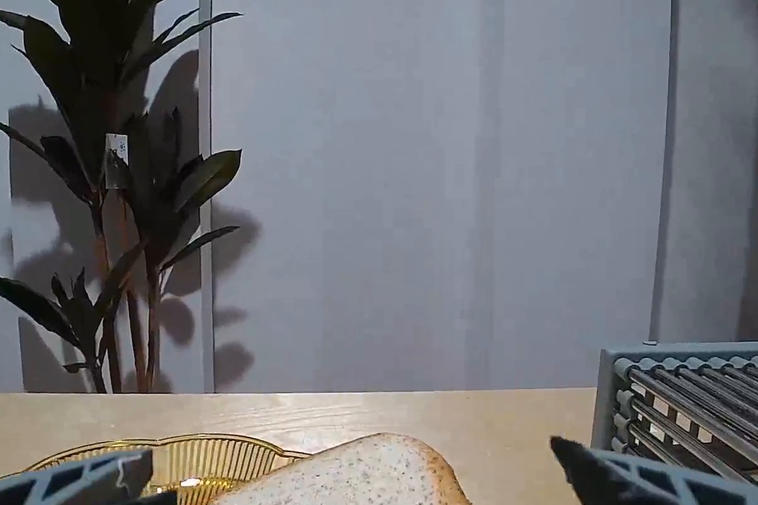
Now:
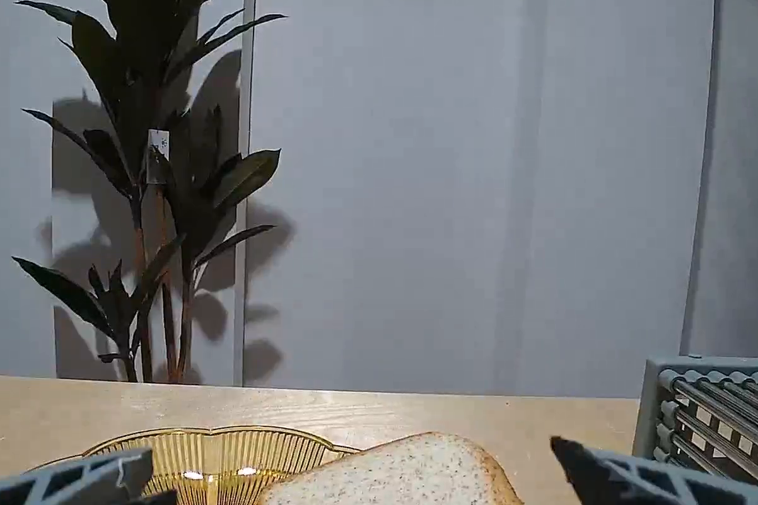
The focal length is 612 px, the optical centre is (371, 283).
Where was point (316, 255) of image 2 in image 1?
[282, 255]
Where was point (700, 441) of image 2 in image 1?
[658, 432]
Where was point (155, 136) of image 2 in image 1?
[113, 140]
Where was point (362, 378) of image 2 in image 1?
[335, 377]
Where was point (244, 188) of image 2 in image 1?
[206, 189]
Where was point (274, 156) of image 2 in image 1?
[235, 156]
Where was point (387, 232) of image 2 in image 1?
[354, 229]
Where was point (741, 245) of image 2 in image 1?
[707, 229]
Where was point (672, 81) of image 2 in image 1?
[632, 68]
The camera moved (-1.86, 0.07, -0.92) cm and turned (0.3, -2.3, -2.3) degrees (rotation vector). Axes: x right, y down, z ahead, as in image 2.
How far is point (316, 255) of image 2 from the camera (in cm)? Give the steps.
Same point in image 1: (282, 255)
Lens distortion: small
Without the rotation = (282, 255) rotated by (-0.3, 2.3, 2.3) degrees = (308, 255)
Disparity in x = 308 − 316 = -8 px, too small to triangulate
Depth ≈ 182.6 cm
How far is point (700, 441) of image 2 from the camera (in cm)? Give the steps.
Same point in image 1: (658, 432)
Lens distortion: too large to triangulate
Depth ≈ 36.2 cm
